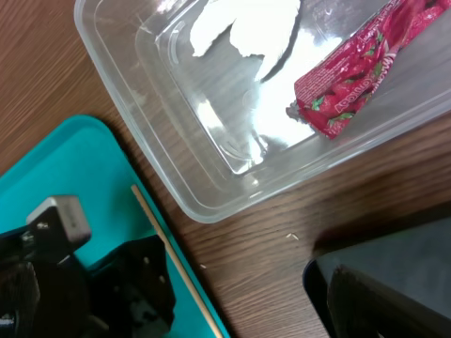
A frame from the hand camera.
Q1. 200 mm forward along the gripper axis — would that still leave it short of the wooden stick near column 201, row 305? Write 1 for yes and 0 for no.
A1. 0

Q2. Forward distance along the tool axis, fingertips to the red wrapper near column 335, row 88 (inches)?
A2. 5.9 in

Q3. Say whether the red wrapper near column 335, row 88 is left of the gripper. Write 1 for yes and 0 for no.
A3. 0

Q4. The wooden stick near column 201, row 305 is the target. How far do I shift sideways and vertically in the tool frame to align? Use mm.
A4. right: 20 mm; down: 198 mm

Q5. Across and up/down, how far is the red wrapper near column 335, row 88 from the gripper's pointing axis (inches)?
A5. right: 4.3 in; up: 1.3 in

